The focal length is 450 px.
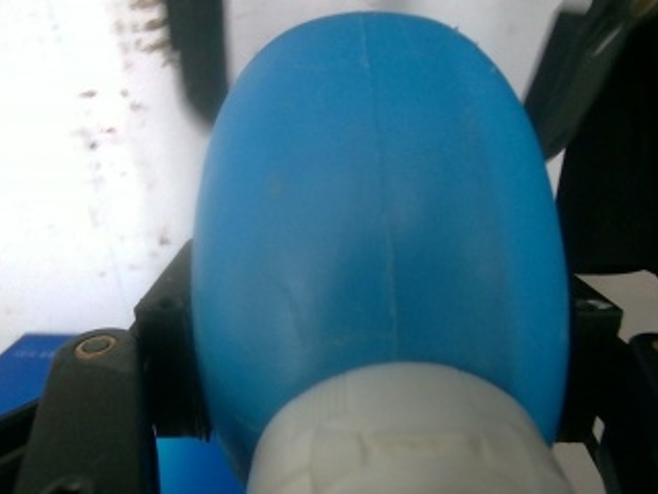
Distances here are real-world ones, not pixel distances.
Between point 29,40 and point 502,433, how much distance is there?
31.8 centimetres

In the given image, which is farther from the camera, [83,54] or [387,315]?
[83,54]

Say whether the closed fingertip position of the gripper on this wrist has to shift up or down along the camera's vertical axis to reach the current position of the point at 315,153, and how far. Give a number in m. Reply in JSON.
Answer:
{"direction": "up", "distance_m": 0.022}

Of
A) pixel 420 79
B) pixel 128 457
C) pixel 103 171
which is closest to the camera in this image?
pixel 128 457

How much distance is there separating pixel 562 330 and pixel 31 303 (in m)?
0.375

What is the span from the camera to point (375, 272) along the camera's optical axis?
64 mm

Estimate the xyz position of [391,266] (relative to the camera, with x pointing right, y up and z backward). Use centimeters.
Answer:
(0.9, -0.3, -6.4)

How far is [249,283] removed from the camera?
6.7 cm

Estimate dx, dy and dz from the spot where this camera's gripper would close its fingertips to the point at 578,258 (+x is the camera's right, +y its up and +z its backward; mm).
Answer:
(229, -3, -313)

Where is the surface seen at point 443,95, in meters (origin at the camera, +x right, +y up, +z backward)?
(0.018, 0.024, -0.071)

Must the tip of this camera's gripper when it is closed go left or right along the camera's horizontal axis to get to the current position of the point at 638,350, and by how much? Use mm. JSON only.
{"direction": "right", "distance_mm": 43}

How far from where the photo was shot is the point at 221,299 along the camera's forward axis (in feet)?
0.226

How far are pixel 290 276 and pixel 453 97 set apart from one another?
0.124ft

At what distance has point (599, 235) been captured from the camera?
40.6cm

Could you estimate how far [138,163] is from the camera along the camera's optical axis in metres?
0.284

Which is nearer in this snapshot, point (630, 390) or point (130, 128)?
point (630, 390)

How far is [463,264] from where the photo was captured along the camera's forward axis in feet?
0.213

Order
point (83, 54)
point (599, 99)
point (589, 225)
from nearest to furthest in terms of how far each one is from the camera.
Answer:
point (83, 54)
point (599, 99)
point (589, 225)

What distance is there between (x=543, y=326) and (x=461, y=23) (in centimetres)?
22.7

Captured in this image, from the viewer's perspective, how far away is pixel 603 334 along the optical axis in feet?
0.252

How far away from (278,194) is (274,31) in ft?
0.707

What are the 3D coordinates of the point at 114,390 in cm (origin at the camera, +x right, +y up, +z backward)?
(-3.0, -2.0, -6.2)

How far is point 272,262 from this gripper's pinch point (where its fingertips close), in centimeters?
5.0

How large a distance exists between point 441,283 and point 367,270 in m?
0.011

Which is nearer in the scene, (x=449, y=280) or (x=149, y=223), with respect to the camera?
(x=449, y=280)

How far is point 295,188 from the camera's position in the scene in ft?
0.219

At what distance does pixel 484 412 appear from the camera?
2.10 inches
